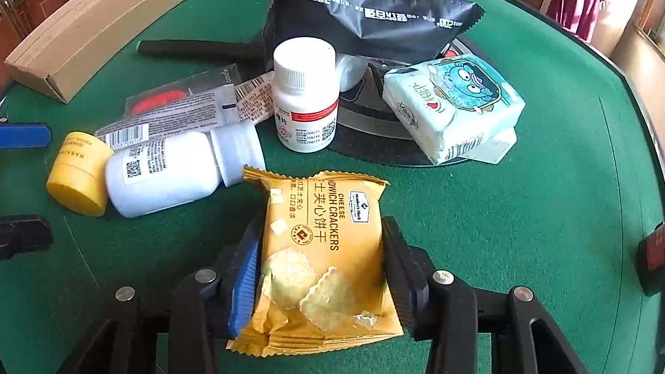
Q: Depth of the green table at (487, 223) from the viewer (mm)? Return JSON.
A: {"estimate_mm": 134}
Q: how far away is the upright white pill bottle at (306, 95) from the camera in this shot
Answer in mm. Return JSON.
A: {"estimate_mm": 122}
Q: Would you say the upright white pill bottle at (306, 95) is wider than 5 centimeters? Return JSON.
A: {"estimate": false}
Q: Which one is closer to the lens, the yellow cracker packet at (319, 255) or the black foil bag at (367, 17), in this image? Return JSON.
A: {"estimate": "yellow cracker packet"}
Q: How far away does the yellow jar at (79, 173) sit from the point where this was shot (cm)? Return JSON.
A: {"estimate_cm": 9.6}
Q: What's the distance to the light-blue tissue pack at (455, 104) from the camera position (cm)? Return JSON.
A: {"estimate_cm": 13.0}
